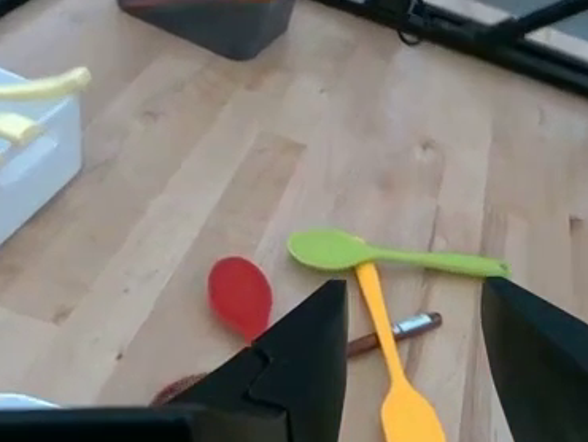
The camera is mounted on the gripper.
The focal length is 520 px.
**Would a gripper nudging the handle seen at (50, 88) straight to the image's vertical midline push it right or left?**
right

**In a top-to-bottom list of what's in the photo, would the handle seen at (50, 88) be placed ahead of the yellow spatula seen at (413, 431)?**
yes

**Viewed in portrait after a clockwise quarter-turn, does the handle seen at (50, 88) lie toward the bottom or top?**
top

**To switch this shot from landscape to portrait, suppose you rotate it a quarter turn to the right, clockwise. Would the green spoon seen at (329, 250) then sit above or below the red spoon seen at (237, 282)?**
below

**Which direction, right or left, should a viewer glance to move from the red spoon seen at (237, 282) over to the green spoon seen at (329, 250) in this picture?**
right

**Using top-left origin pixel coordinates, which of the yellow spatula seen at (413, 431) or the handle seen at (50, 88) has the minimum vertical coordinate?**
the handle

